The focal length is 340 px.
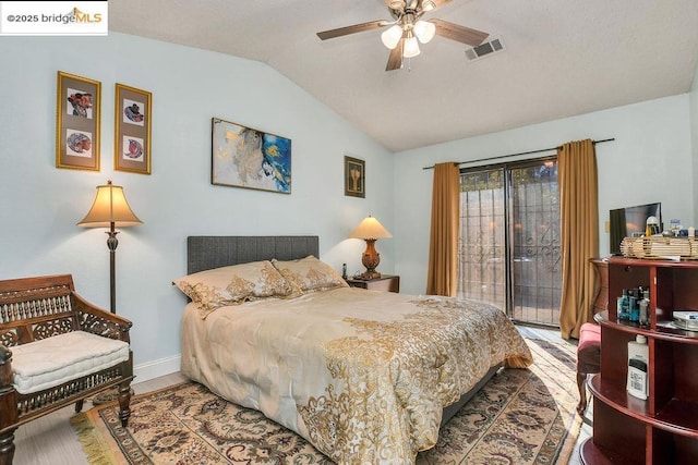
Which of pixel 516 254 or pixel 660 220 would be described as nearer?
pixel 660 220

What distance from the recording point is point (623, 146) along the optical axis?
3773 mm

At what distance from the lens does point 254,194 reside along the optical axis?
3699 mm

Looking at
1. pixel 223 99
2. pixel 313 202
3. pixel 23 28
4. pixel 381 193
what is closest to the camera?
pixel 23 28

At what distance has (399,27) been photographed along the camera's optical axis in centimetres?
219

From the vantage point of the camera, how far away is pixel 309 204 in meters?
4.30

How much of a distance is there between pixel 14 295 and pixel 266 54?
2958 mm

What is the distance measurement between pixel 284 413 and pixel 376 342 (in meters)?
0.77

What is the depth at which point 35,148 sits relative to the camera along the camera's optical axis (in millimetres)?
2404

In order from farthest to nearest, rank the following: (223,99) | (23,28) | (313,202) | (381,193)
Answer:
(381,193) > (313,202) > (223,99) > (23,28)

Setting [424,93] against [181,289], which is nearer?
[181,289]

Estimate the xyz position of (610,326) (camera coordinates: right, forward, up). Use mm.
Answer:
(1245, 1620, -447)

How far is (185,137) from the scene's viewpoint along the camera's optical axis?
317 centimetres

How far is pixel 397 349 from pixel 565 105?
368 centimetres

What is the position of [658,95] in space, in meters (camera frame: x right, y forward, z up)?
(3.21, 3.53, 1.43)

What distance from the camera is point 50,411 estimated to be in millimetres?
1799

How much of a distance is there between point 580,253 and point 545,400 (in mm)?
2118

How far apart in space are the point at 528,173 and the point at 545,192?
0.33 metres

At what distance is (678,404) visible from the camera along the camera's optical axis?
156cm

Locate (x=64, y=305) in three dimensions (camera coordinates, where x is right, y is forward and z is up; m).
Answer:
(-2.01, 2.40, -0.52)

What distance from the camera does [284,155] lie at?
396 cm

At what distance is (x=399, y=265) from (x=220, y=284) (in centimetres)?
342

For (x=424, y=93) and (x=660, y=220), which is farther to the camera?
(x=424, y=93)
